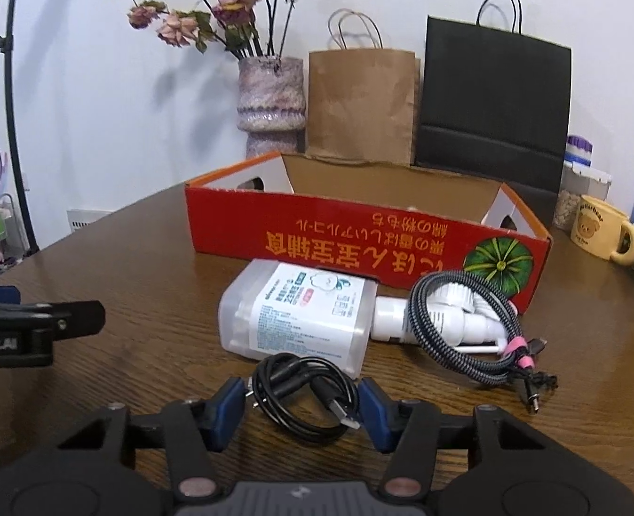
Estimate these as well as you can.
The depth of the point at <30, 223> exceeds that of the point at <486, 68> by 7.9 inches.
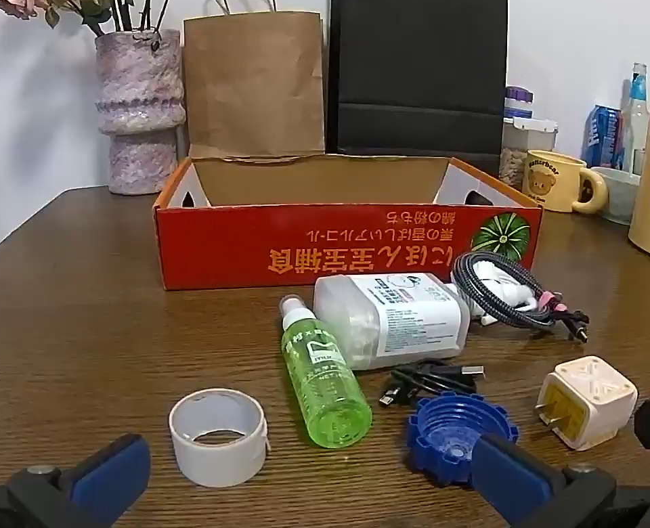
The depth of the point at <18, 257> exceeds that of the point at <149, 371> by 6.8 inches.
